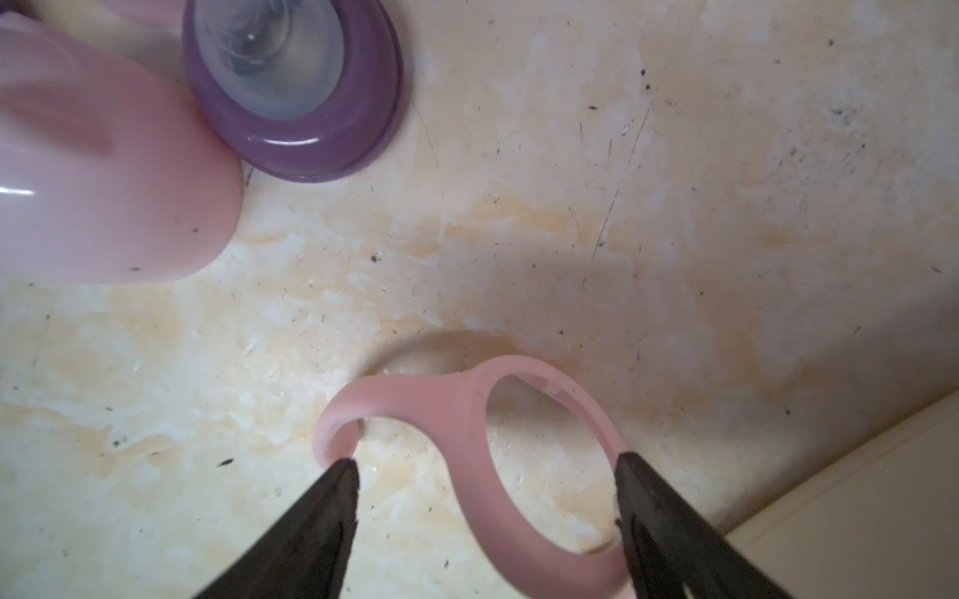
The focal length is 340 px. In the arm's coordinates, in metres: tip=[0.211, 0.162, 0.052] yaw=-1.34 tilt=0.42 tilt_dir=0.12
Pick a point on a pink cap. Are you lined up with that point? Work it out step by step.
Pink cap: at (103, 180)
Spot straight below the gripper: (485, 486)
Gap right in the image ≈ -0.097 m
Gap up in the image ≈ 0.076 m
Image right, in the arm's axes = (cos(yaw), sin(yaw)) = (cos(-1.34), sin(-1.34)) = (0.229, -0.973)
Image up, in the arm's axes = (-sin(yaw), cos(yaw)) = (0.973, 0.229)
Move = gap right · image right + gap up · image up = -0.097 · (0.229, -0.973) + 0.076 · (0.973, 0.229) = (0.052, 0.112) m
New position = tip + move = (0.211, 0.162) + (0.052, 0.112) = (0.263, 0.274) m
Distance to move = √(0.052² + 0.112²) = 0.123 m
Lined up (within 0.02 m)? 0.123 ≥ 0.02, so no
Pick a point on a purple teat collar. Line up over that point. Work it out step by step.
Purple teat collar: at (310, 149)
Spot straight below the gripper: (485, 486)
Gap right in the image ≈ -0.055 m
Gap up in the image ≈ 0.092 m
Image right, in the arm's axes = (cos(yaw), sin(yaw)) = (cos(-1.34), sin(-1.34)) = (0.229, -0.973)
Image up, in the arm's axes = (-sin(yaw), cos(yaw)) = (0.973, 0.229)
Move = gap right · image right + gap up · image up = -0.055 · (0.229, -0.973) + 0.092 · (0.973, 0.229) = (0.077, 0.075) m
New position = tip + move = (0.211, 0.162) + (0.077, 0.075) = (0.288, 0.237) m
Distance to move = √(0.077² + 0.075²) = 0.107 m
Lined up to begin with (within 0.02 m)? 0.107 ≥ 0.02, so no
